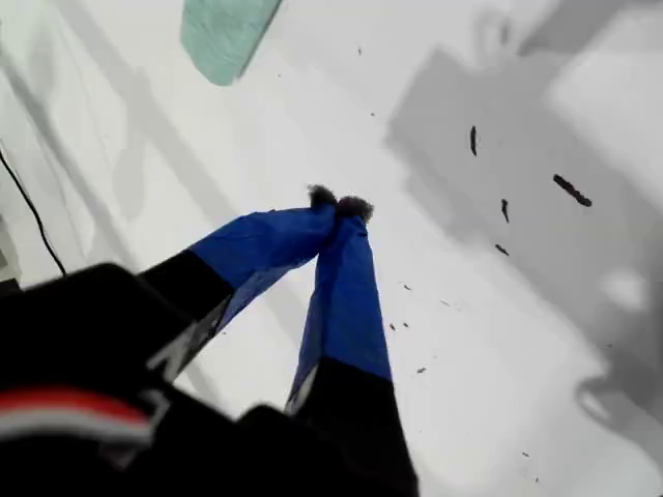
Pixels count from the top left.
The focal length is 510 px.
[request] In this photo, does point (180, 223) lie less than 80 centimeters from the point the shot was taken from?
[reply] yep
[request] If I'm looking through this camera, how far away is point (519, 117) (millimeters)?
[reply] Roughly 187 millimeters from the viewpoint.
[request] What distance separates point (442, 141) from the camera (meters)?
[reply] The camera is 0.21 meters from point (442, 141).
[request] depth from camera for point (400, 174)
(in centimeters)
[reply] Depth: 23 centimeters.
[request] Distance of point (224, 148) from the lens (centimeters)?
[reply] The depth is 30 centimeters.
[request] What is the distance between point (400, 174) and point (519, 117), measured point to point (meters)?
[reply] Estimated: 0.06 meters.
